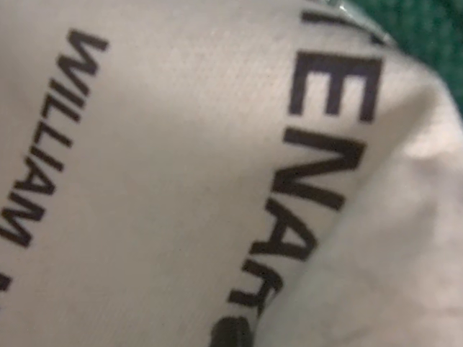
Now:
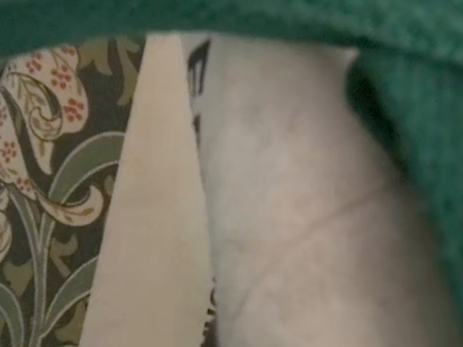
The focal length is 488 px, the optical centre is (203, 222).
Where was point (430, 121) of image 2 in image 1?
moved
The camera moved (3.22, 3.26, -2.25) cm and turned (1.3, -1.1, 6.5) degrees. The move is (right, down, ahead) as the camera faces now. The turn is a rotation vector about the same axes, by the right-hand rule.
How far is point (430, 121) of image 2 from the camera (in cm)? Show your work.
In image 1: it moved, so can't triangulate
Depth ≈ 5.4 cm
